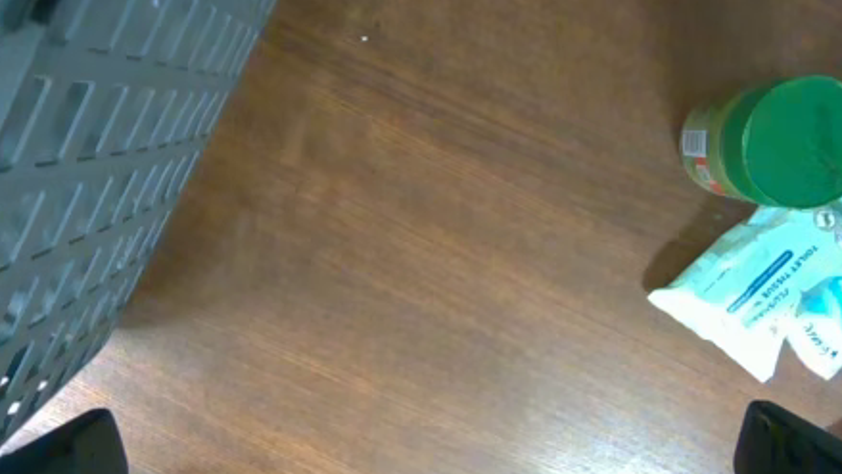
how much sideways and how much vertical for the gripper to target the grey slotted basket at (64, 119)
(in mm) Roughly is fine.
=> 109 millimeters left and 19 millimeters up
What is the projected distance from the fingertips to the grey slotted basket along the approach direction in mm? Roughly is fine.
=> about 105 millimeters
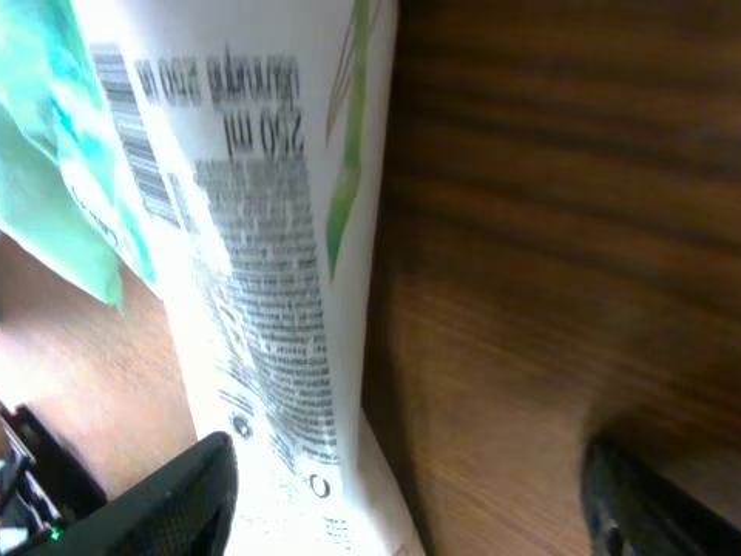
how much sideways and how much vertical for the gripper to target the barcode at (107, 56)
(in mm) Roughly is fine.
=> 39 millimeters left and 70 millimeters up
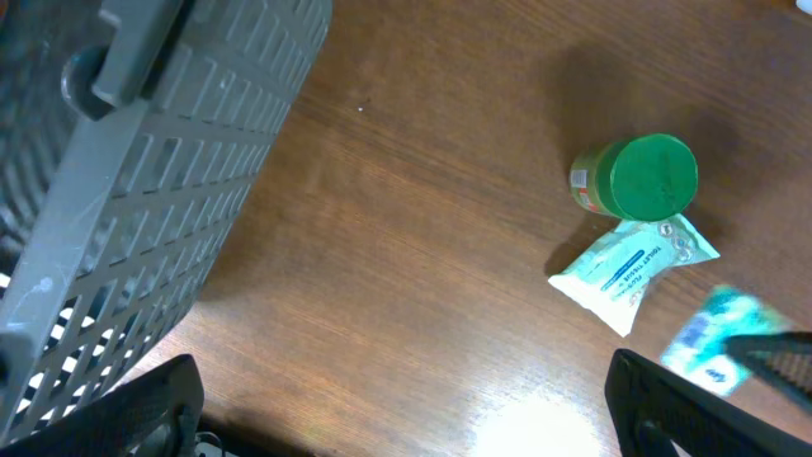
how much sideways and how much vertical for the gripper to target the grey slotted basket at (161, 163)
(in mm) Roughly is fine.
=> 110 millimeters left and 18 millimeters up
